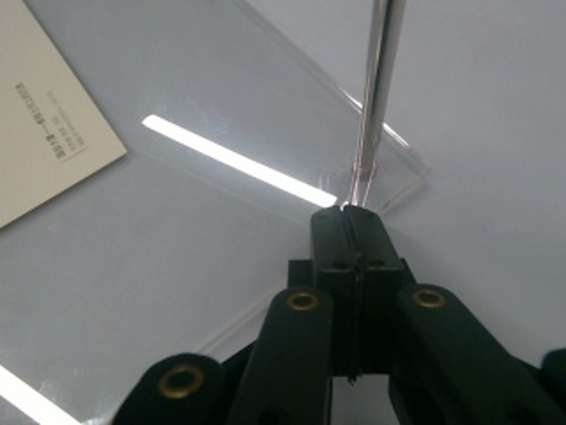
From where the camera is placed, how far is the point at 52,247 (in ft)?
0.429

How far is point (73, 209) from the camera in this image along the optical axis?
136 mm

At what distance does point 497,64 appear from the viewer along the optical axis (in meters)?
0.143

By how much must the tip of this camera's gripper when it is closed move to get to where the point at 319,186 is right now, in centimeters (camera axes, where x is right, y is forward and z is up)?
(-0.4, 0.9, 1.5)

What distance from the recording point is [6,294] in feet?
0.409

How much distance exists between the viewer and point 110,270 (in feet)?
0.413

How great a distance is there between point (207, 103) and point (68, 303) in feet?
0.277

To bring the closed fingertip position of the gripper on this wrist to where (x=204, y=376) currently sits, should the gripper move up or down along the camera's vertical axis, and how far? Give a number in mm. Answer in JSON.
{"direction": "down", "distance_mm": 17}

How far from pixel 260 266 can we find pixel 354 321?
43 mm

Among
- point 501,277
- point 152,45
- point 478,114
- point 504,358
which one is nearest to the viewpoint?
point 504,358

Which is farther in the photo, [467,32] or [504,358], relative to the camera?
[467,32]

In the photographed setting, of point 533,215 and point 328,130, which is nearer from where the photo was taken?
point 533,215

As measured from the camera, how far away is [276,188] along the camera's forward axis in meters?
0.134

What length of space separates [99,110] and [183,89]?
0.107 feet

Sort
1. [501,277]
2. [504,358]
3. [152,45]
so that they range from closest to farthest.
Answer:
[504,358] → [501,277] → [152,45]

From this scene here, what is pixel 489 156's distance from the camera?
0.417 ft

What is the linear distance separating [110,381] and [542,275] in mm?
130

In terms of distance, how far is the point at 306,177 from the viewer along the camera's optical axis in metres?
0.135

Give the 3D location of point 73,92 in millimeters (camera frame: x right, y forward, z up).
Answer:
(-83, 157, 47)

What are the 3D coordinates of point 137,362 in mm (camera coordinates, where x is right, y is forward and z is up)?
(-42, 113, -43)

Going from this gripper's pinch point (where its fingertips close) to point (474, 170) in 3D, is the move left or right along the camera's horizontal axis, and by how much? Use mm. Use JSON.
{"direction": "right", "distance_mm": 49}

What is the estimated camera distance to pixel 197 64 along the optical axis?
0.159 metres

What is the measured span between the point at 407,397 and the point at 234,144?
103 mm

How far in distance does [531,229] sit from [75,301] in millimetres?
144

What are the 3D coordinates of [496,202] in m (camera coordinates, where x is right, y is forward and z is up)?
(0.069, 0.120, 0.003)

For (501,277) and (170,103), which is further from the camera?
(170,103)

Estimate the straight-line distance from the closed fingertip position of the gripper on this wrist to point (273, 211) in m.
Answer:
0.028
